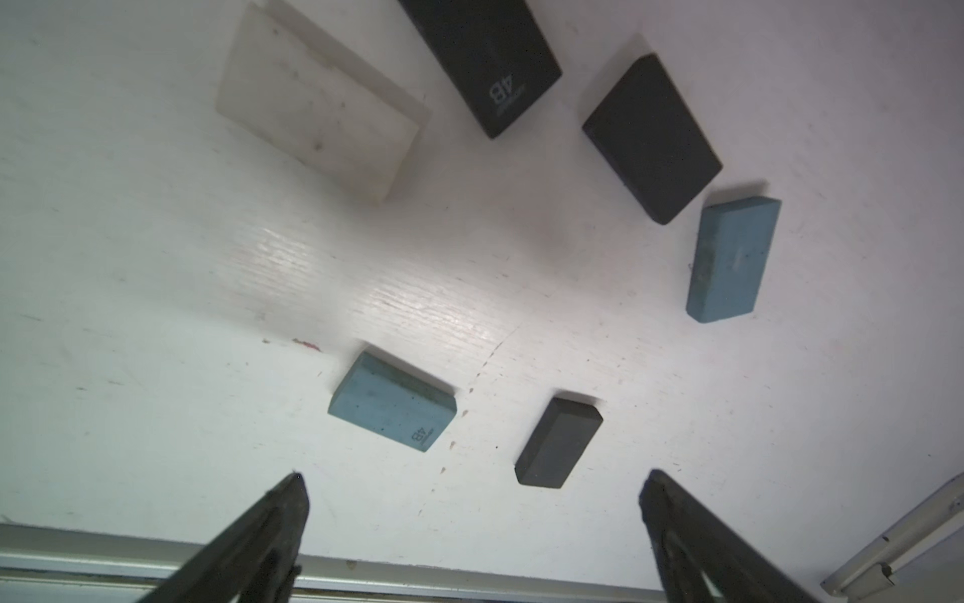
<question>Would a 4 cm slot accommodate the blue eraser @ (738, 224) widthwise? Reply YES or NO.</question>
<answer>YES.</answer>
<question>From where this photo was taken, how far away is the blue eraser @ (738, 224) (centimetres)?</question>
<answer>12 cm.</answer>
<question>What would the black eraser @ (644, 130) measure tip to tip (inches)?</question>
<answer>2 in.</answer>
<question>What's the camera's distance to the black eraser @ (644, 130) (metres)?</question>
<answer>0.10 m.</answer>
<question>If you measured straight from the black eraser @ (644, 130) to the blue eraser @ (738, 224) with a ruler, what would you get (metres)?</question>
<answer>0.05 m.</answer>
